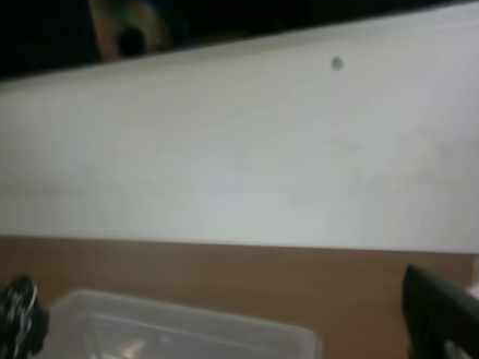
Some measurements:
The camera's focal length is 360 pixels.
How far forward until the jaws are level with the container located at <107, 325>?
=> Around 9.8 inches.
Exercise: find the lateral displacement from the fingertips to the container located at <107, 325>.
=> 5.0 inches to the left.
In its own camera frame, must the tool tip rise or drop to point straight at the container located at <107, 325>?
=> Down.
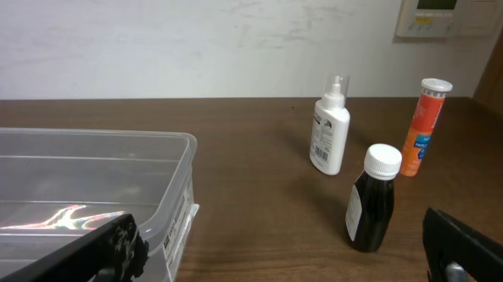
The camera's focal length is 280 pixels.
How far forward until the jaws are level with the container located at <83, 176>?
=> Around 7.3 inches.
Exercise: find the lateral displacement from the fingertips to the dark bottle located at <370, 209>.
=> 3.7 inches to the right.
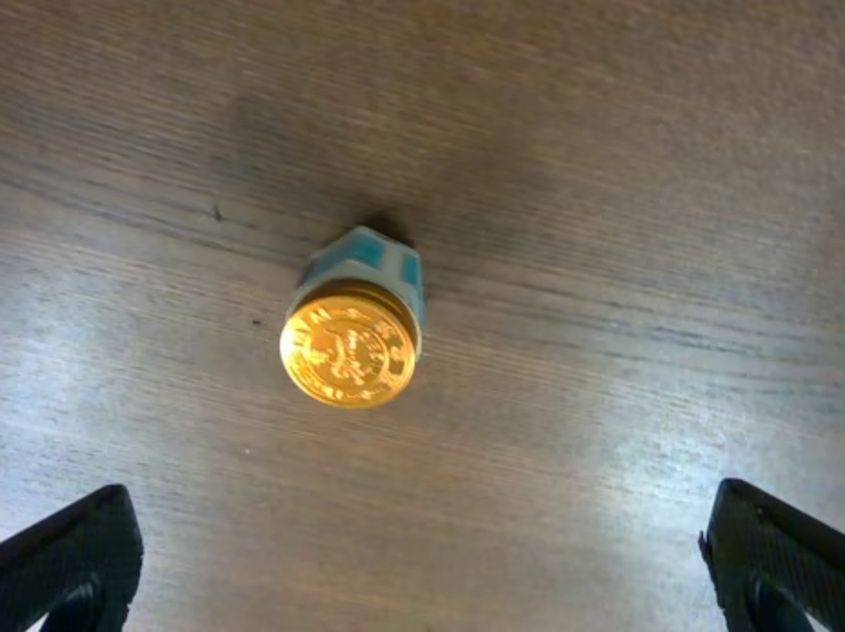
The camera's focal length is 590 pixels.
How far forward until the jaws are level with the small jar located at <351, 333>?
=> Around 3.0 inches.
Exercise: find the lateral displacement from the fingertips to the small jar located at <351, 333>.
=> 0.8 inches to the left.
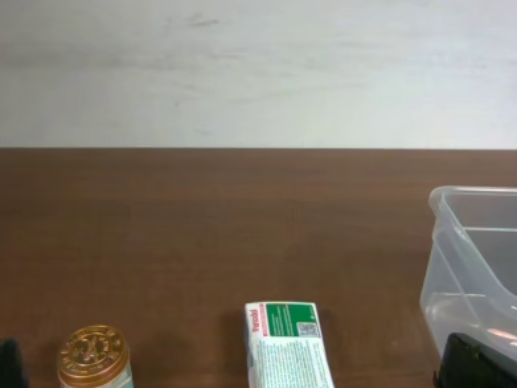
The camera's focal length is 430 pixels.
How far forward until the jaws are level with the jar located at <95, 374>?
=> Around 4.0 inches.
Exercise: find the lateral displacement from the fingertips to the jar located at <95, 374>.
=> 3.0 inches to the left.
